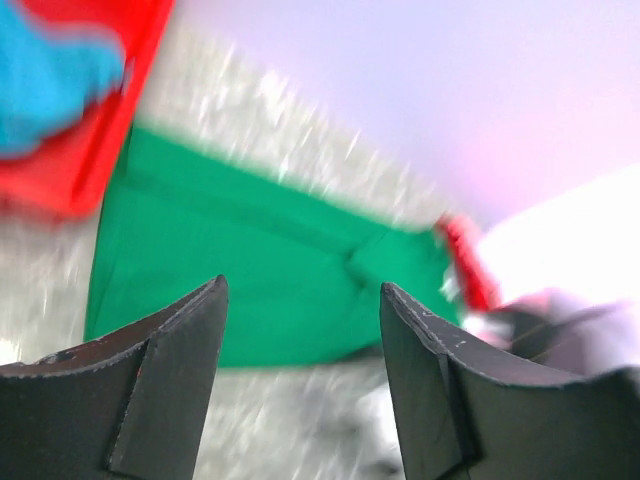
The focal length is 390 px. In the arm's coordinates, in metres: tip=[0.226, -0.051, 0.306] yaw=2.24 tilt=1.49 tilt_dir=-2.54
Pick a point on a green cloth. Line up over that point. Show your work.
Green cloth: at (305, 264)
Going straight down, the gripper lands at: (91, 401)
Offset right in the image ≈ 0.221 m
Offset up in the image ≈ 0.219 m
Image right, in the arm's axes = (cos(yaw), sin(yaw)) = (cos(2.24), sin(2.24)) = (-0.620, 0.784)
Image up, in the arm's axes = (-sin(yaw), cos(yaw)) = (-0.784, -0.620)
Move = offset right · image right + offset up · image up = 0.221 · (-0.620, 0.784) + 0.219 · (-0.784, -0.620) = (-0.309, 0.037) m
Goal = tip + move = (0.226, -0.051) + (-0.309, 0.037) = (-0.083, -0.014) m
Distance to move = √((-0.309)² + 0.037²) = 0.311 m
Already lined up (within 0.02 m)? 0.311 ≥ 0.02, so no
